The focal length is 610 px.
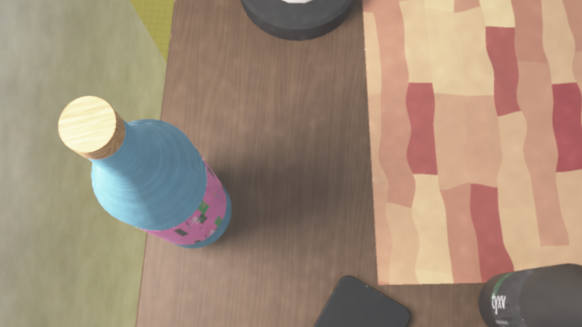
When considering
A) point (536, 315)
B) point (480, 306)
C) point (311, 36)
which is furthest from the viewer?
point (311, 36)

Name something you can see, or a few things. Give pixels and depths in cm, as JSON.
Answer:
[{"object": "bottle", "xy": [147, 174], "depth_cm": 37.9}]

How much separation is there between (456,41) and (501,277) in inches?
9.65

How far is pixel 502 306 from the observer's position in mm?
508

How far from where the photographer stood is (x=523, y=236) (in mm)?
593

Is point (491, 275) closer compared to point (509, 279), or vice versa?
point (509, 279)

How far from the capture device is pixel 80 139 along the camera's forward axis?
1.025 feet

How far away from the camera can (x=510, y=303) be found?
48.9 cm

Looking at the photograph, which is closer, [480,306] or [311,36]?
[480,306]

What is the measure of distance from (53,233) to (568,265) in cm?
66.4

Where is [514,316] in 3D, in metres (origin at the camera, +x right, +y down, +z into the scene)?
(0.174, 0.119, 0.482)

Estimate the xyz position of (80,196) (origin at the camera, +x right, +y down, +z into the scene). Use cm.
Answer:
(-32.4, 5.1, 93.5)

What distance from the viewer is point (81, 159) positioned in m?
0.932

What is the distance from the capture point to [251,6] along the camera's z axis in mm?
618

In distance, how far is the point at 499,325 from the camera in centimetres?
53.3

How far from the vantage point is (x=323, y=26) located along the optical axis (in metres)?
0.620

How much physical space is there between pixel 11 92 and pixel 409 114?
455mm

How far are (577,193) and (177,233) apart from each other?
0.385 metres
